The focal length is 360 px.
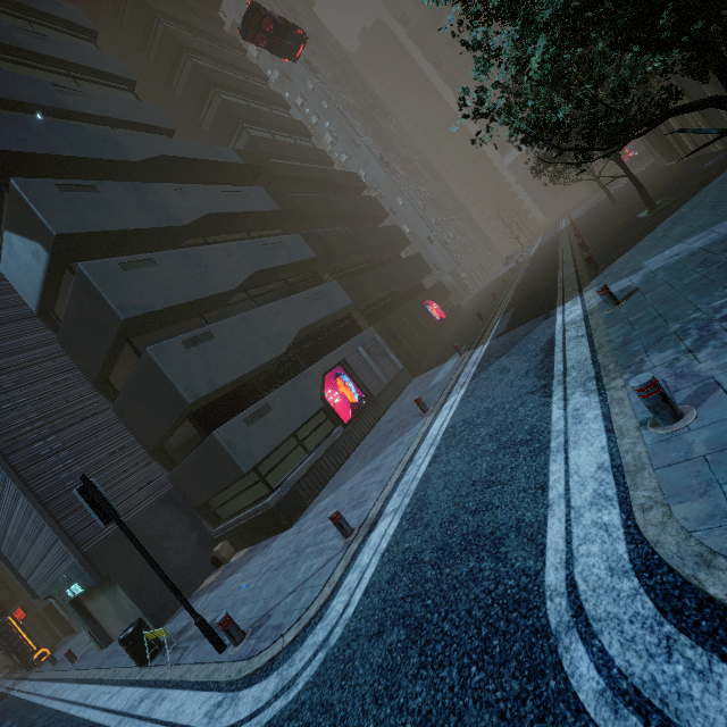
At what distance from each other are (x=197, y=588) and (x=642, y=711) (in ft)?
41.8

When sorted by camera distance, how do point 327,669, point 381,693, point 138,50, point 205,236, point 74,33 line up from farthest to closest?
point 138,50 → point 74,33 → point 205,236 → point 327,669 → point 381,693

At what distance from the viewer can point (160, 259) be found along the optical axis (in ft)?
39.5

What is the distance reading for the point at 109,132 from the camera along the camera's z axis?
13445mm

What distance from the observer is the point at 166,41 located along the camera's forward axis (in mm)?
24125

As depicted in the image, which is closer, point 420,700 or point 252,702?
point 420,700

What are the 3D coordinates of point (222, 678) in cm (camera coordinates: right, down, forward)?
(-222, 494, 570)

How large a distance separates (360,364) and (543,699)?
556 inches

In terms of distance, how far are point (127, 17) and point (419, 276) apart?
1050 inches

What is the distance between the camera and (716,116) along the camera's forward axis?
568 inches

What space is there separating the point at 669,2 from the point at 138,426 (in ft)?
49.7

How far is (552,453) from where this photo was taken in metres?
4.93

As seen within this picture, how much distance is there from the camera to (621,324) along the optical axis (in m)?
6.93

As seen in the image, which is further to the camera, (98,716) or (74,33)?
(74,33)

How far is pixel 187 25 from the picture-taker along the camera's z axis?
86.0 feet

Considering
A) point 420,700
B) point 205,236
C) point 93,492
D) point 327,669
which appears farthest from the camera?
point 205,236

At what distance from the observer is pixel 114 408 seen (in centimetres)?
1241

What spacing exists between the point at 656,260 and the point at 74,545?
16.9 m

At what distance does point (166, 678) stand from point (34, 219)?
12.1 meters

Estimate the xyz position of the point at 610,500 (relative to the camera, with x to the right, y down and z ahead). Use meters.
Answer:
(2.47, 1.37, 3.63)

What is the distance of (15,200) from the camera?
10.4 m

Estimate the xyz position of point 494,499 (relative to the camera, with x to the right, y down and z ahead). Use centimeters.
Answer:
(178, 184, 493)
